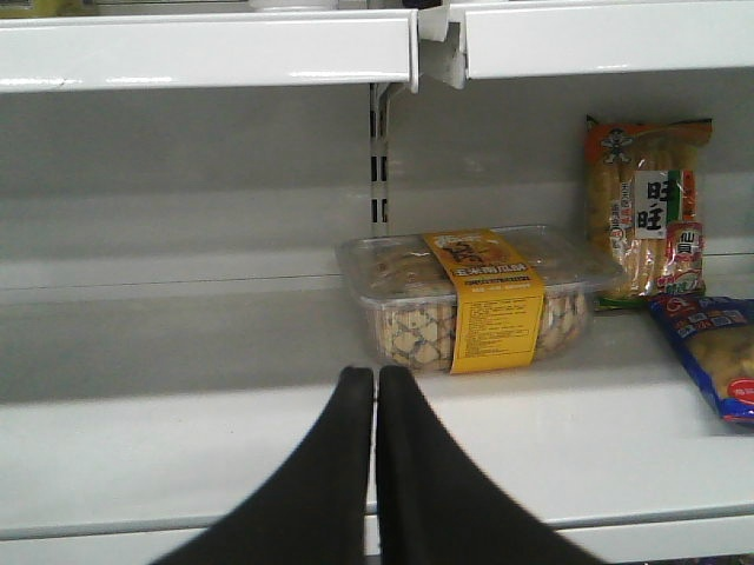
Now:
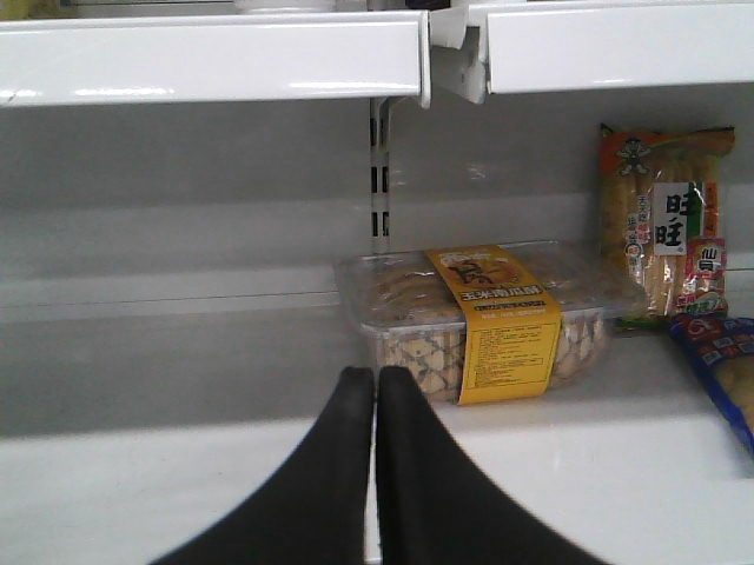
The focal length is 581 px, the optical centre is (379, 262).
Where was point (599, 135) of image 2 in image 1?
[584, 127]
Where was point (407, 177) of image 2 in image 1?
[404, 166]
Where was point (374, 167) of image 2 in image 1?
[373, 157]
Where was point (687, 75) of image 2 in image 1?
[635, 64]
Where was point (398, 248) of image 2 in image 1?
[396, 233]
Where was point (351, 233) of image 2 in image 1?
[352, 219]
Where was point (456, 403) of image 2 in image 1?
[448, 372]
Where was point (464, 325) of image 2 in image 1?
[456, 298]
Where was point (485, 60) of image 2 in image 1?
[464, 51]
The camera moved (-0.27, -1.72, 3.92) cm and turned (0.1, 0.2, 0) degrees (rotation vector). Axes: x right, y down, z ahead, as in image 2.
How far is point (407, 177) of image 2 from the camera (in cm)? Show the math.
In image 1: (404, 166)
Lens distortion: small
Without the rotation = (404, 166) rotated by (-0.1, -0.2, 0) degrees = (402, 167)
Parallax in y = 167 - 177 = -10 px
Pixels from centre = 167 - 262 = -95 px
Depth = (focal length × move down - pixels from centre × move ahead) / parallax = (581 × (-1.72) - (-95) × 3.92) / (-10) = (-999.32 - (-372.4)) / (-10) = -626.92 / (-10) = 62.7 cm
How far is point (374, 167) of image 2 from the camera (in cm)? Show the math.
In image 1: (373, 157)
Lens distortion: small
Without the rotation = (373, 157) rotated by (-0.1, -0.2, 0) degrees = (371, 158)
Parallax in y = 158 - 167 = -9 px, too small to triangulate
Estimated depth ≈ 61.1 cm
